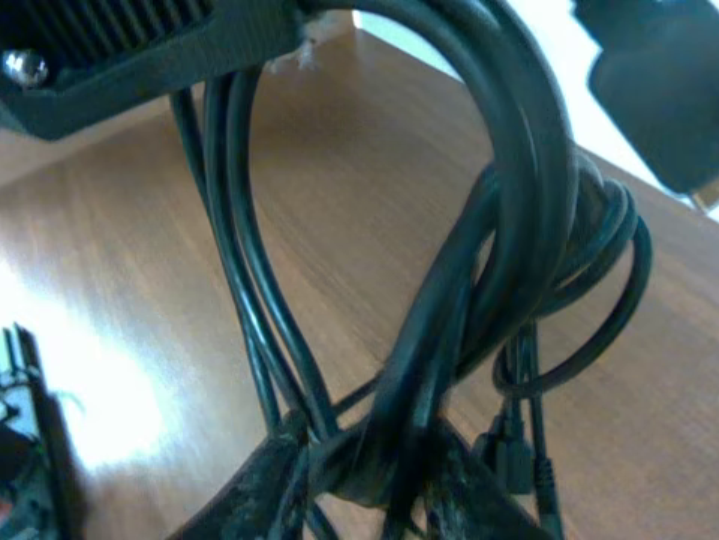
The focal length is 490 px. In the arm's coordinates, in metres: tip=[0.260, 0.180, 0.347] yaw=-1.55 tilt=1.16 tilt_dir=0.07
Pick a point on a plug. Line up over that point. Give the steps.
Plug: at (679, 87)
Where the gripper would land: (370, 447)
Gap right in the picture ≈ 0.047 m
Gap up in the picture ≈ 0.023 m
Picture right, in the arm's axes = (cos(yaw), sin(yaw)) = (cos(-1.55), sin(-1.55)) = (0.021, -1.000)
Picture up, in the arm's axes = (-sin(yaw), cos(yaw)) = (1.000, 0.021)
Move = gap right × picture right + gap up × picture up = 0.047 × (0.021, -1.000) + 0.023 × (1.000, 0.021) = (0.024, -0.047) m
New position = tip + move = (0.260, 0.180) + (0.024, -0.047) = (0.284, 0.133) m
Distance to move = √(0.024² + (-0.047)²) = 0.053 m
Lined up before moving (within 0.02 m)? 0.053 ≥ 0.02, so no
